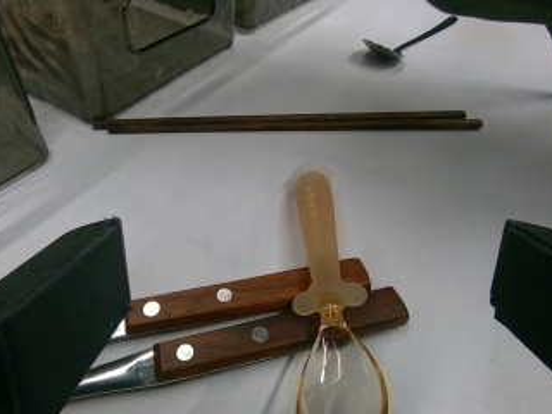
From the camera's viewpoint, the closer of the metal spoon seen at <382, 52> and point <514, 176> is point <514, 176>.
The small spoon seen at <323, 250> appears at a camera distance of 15.4 cm.
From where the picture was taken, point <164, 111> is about 23.8 cm away.
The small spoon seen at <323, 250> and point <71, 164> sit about 14.0 cm from each other.
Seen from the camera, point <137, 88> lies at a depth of 23.3 cm.
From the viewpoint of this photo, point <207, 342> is 13.2 cm away.
